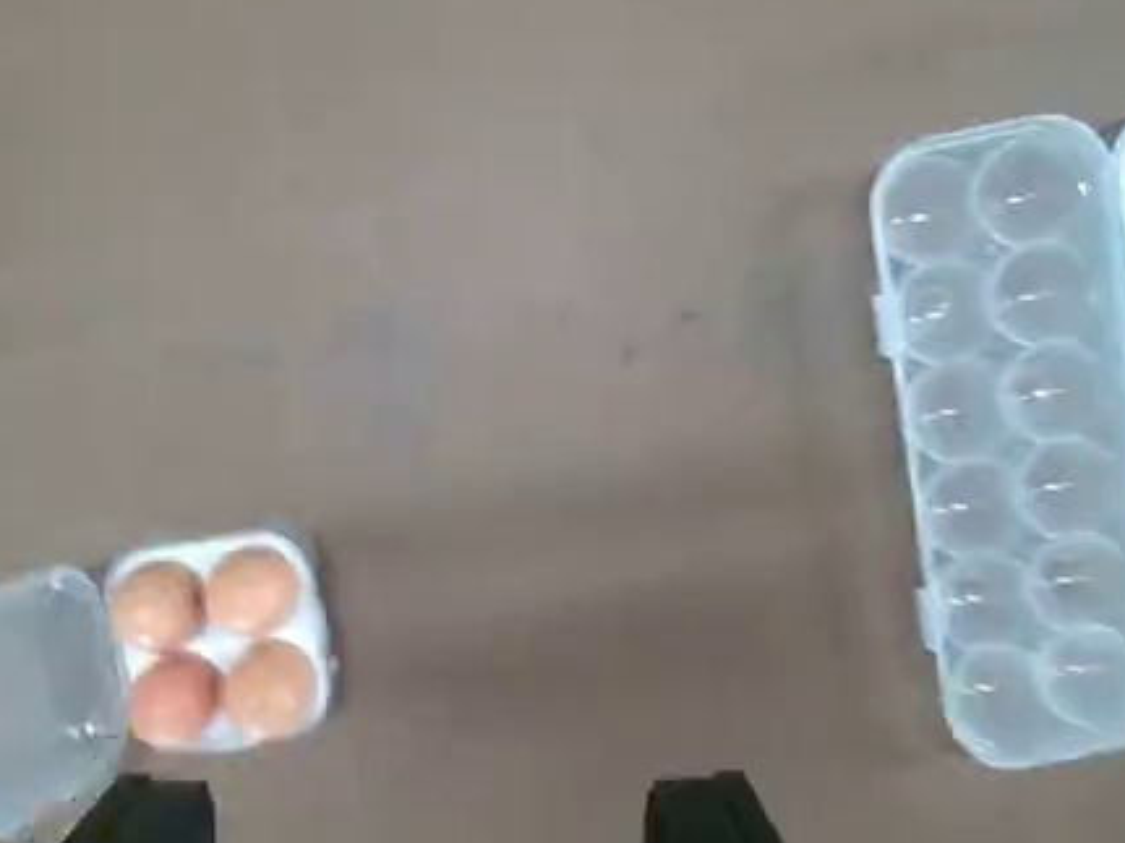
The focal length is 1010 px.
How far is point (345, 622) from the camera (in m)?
0.516
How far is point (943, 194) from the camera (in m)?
0.469
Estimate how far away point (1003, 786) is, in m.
0.523
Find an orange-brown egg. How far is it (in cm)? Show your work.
Position in the image: (270, 700)
Edge pixels: (251, 733), (294, 646)
Size in pixels = √((294 - 251)² + (733 - 646)²) = 97 px
Physical size ≈ 4.6 cm
Distance = focal length × physical size / size in pixels = 1010 × 4.6 / 97 = 47.9 cm
